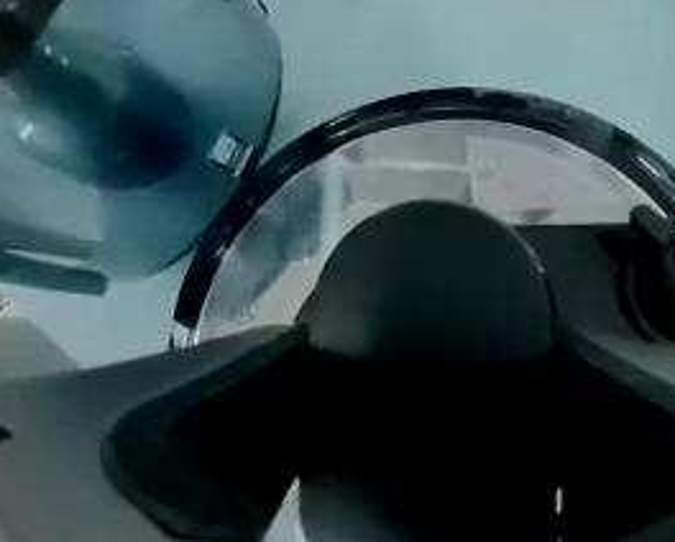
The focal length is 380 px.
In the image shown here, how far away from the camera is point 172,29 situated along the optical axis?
158 millimetres

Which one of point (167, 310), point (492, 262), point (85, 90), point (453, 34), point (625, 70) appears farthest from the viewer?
point (167, 310)

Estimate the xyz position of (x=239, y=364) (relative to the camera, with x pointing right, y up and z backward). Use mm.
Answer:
(-23, -22, -97)

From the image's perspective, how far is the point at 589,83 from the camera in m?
0.182

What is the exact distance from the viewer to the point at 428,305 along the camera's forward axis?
10.1 cm

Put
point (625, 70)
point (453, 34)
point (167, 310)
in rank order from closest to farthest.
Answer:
point (625, 70)
point (453, 34)
point (167, 310)

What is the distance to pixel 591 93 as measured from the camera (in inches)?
7.15

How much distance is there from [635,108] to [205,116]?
0.251m

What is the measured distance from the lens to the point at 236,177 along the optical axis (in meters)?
0.230

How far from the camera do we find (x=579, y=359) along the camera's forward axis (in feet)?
0.284

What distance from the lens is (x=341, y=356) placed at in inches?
4.26

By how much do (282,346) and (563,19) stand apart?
259mm

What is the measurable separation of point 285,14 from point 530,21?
0.673 feet

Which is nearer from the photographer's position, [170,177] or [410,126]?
[410,126]

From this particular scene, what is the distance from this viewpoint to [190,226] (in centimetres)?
23.2

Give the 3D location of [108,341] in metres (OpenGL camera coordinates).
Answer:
(-0.186, -0.064, -0.321)

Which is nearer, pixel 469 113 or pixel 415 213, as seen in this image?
pixel 415 213

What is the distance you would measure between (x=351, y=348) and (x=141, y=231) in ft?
0.531

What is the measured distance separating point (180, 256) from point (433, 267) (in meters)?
0.206

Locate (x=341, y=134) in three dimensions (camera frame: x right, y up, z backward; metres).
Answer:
(0.000, 0.060, -0.166)

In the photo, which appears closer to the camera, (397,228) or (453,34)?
(397,228)

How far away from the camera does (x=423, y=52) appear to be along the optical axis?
0.750 ft

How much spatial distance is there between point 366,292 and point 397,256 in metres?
0.012
